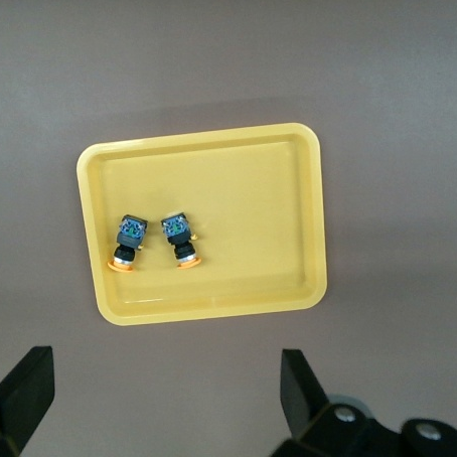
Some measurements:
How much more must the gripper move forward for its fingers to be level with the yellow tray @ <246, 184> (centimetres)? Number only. 40.4
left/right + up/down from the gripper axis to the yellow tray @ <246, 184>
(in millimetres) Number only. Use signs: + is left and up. -84, 60
